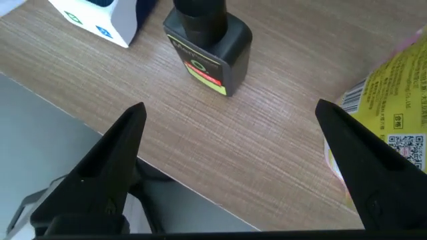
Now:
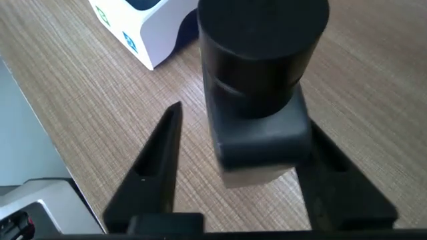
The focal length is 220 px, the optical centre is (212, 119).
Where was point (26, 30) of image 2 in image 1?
[13, 48]
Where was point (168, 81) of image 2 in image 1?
[142, 52]
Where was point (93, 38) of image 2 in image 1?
[71, 37]
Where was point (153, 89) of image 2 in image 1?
[133, 61]
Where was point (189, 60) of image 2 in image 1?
[151, 31]
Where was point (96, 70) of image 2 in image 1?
[86, 61]
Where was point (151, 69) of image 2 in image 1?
[127, 46]
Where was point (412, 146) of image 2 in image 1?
[314, 41]
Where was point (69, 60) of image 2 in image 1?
[61, 61]
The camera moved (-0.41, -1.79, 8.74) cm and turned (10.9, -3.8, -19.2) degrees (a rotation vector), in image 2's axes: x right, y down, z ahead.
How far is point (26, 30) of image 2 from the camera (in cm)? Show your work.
In image 1: (13, 48)
Lens distortion: small
With the camera's turn undone = (13, 48) rotated by (-10.9, 3.8, 19.2) degrees = (73, 42)
Shift in x = 73 - 26 = 47 px
Pixels from centre = 73 - 212 = -139 px
Depth = (focal length * move right - pixels from centre * move ahead) / shift = (220 * (-0.41) - (-139) * 8.74) / 47 = (-90.2 - (-1214.86)) / 47 = 1124.66 / 47 = 23.9 cm
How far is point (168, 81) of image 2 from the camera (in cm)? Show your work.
In image 1: (142, 52)
Lens distortion: small
With the camera's turn undone = (142, 52) rotated by (-10.9, 3.8, 19.2) degrees = (178, 80)
Shift in x = 178 - 168 = 10 px
Pixels from centre = 178 - 212 = -34 px
Depth = (focal length * move right - pixels from centre * move ahead) / shift = (220 * (-0.41) - (-34) * 8.74) / 10 = (-90.2 - (-297.16)) / 10 = 206.96 / 10 = 20.7 cm
